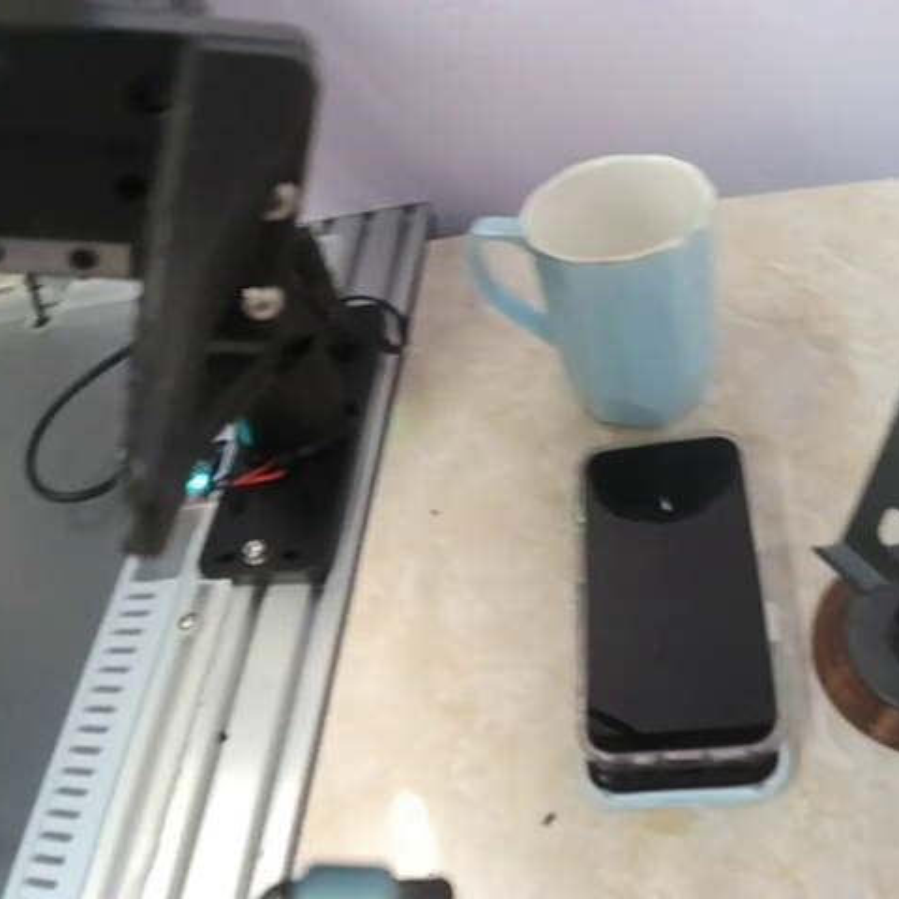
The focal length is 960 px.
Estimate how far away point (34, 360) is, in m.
0.682
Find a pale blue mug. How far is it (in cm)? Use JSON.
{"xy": [613, 280], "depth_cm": 37.5}
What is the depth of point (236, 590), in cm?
46.2
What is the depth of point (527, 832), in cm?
33.5
